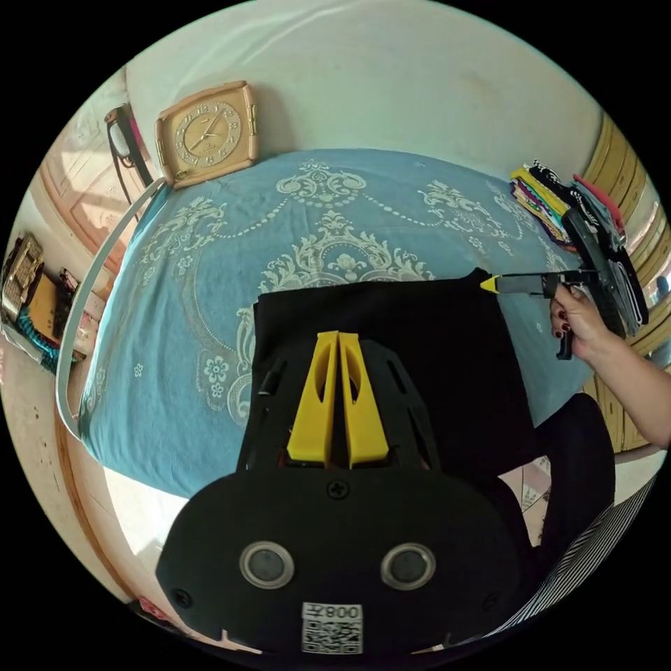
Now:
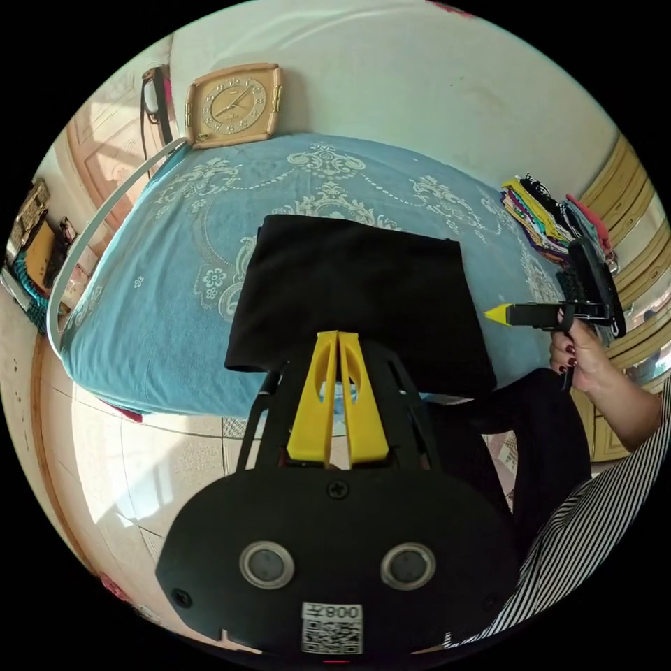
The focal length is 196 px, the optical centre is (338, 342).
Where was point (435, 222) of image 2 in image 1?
[457, 244]
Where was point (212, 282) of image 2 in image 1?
[215, 376]
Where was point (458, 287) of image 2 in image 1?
[498, 338]
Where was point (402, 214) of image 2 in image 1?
[421, 240]
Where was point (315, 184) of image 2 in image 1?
[313, 218]
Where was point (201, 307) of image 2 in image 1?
[209, 409]
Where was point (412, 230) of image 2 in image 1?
[437, 266]
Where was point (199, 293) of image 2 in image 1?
[203, 390]
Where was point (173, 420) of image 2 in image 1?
hidden
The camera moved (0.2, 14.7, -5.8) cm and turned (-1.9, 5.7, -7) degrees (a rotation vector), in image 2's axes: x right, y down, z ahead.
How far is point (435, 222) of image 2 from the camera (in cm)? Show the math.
Match in image 1: (457, 244)
Lens distortion: too large to triangulate
Depth by eye ≈ 54.4 cm
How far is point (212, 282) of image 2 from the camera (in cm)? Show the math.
Match in image 1: (215, 376)
Lens distortion: too large to triangulate
Depth by eye ≈ 35.2 cm
